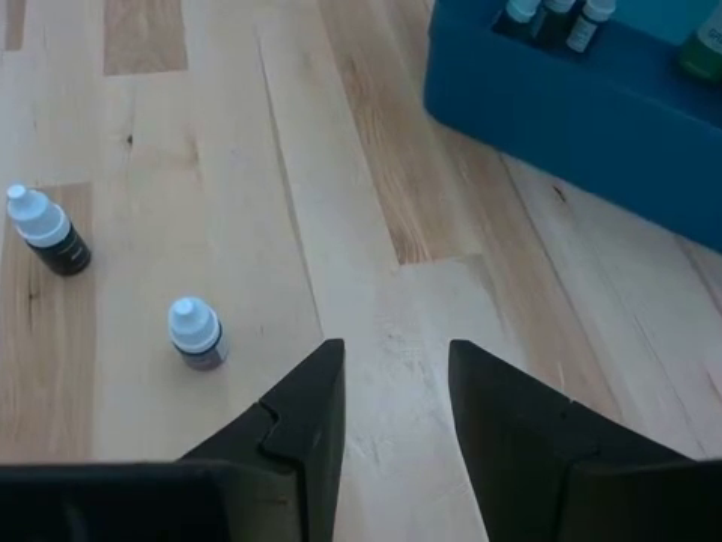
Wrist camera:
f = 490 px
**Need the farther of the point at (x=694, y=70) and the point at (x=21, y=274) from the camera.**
The point at (x=694, y=70)

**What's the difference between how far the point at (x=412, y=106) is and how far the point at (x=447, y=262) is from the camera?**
0.048m

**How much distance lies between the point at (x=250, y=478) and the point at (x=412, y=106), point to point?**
0.278m

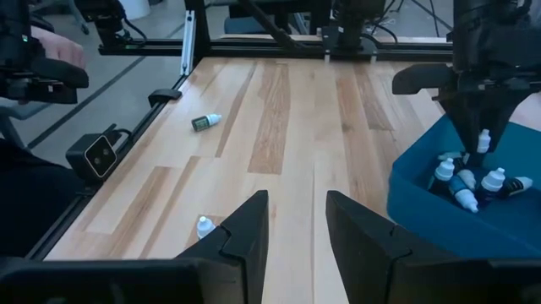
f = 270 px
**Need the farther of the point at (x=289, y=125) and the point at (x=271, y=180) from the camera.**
The point at (x=289, y=125)

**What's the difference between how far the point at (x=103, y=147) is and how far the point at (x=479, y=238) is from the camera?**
0.119m

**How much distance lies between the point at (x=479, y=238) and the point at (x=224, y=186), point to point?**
0.270m

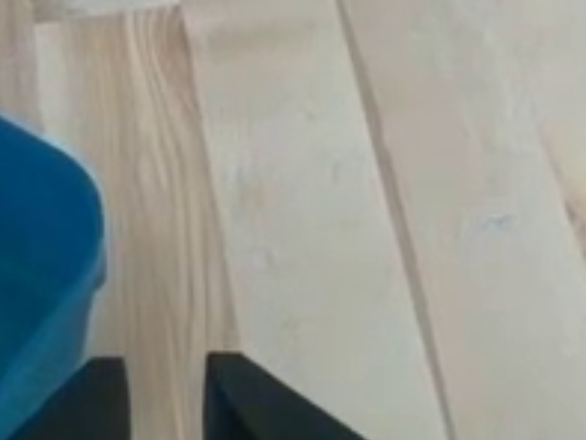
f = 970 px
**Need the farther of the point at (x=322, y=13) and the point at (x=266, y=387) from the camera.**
The point at (x=322, y=13)

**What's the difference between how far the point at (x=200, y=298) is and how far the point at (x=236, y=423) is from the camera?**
0.157m

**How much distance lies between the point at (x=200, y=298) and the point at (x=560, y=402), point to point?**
0.088m

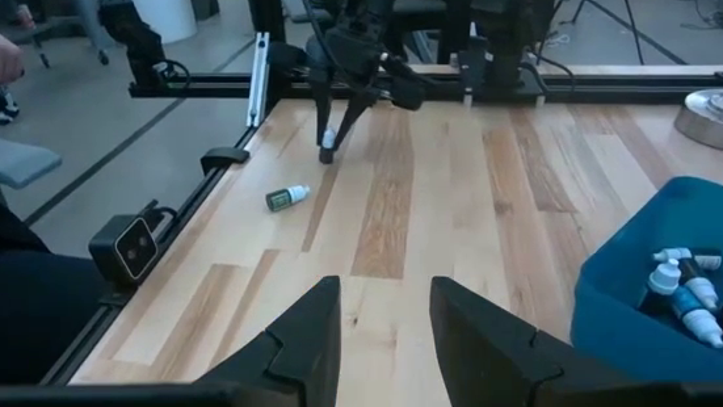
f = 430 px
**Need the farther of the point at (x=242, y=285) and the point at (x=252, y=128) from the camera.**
The point at (x=252, y=128)

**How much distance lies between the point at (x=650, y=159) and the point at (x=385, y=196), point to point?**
0.325m

